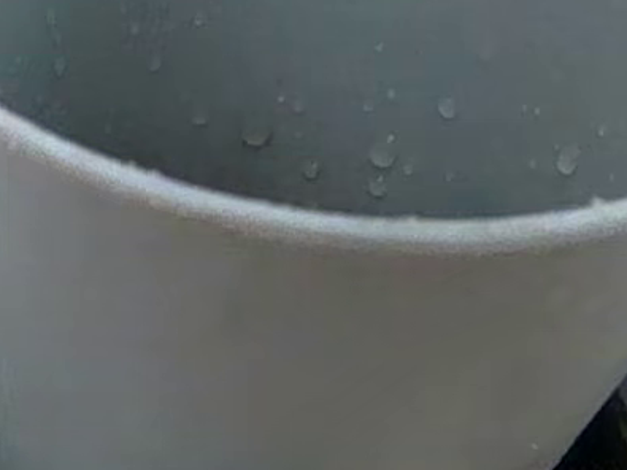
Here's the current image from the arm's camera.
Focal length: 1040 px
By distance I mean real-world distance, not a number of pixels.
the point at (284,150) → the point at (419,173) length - 17mm.
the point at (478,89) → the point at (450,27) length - 7mm.
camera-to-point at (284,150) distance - 126mm.
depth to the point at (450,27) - 110mm.
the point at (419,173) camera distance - 120mm.
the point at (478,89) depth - 110mm.
